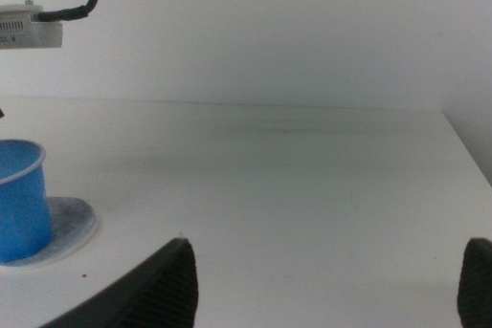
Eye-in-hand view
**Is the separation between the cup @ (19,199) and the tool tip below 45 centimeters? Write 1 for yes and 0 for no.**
1

